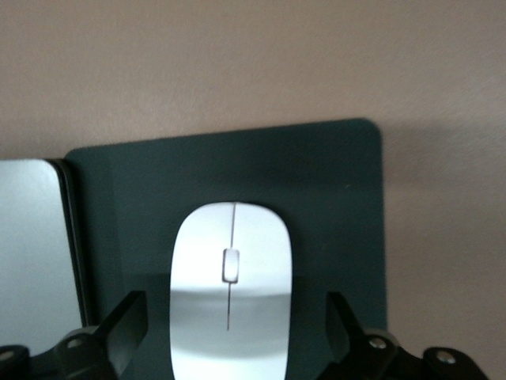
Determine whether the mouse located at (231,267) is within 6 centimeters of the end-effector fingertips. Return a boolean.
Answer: True
